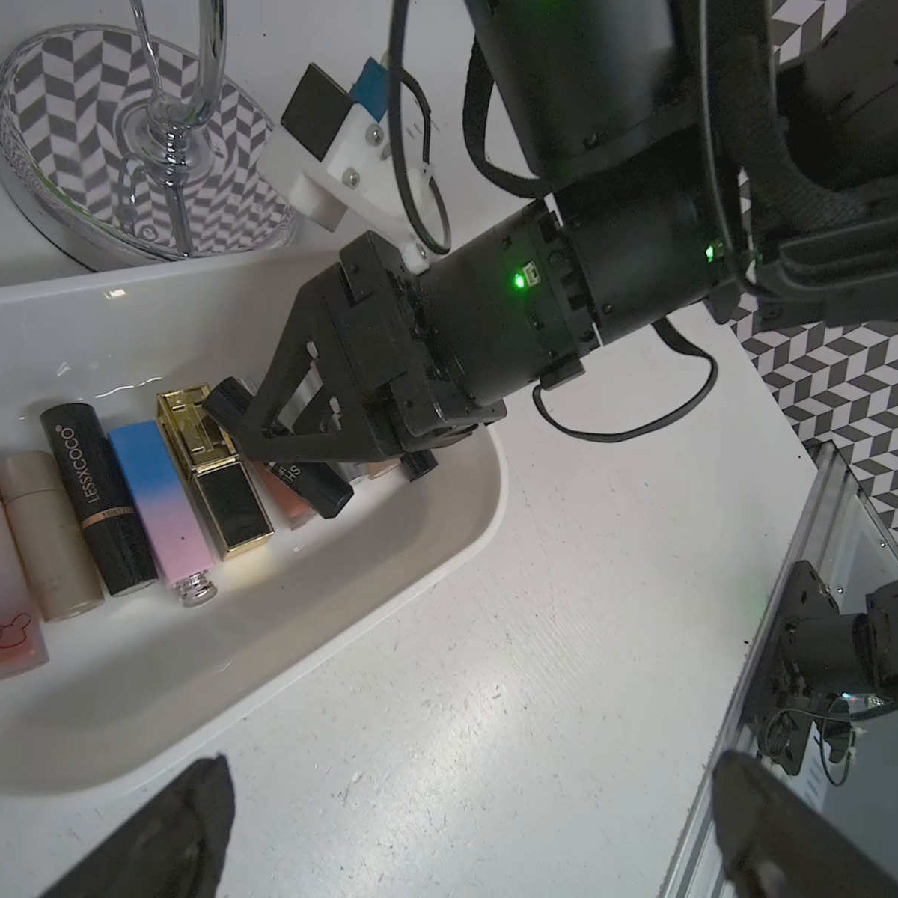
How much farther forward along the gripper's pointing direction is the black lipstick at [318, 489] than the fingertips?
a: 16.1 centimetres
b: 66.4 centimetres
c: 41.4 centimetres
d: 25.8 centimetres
a: 16.1 centimetres

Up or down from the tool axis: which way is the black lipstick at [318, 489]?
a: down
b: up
a: down

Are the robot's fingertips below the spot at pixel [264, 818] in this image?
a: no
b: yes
a: no

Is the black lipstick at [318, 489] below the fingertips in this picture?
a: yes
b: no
b: no

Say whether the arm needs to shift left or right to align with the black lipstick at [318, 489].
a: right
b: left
b: left

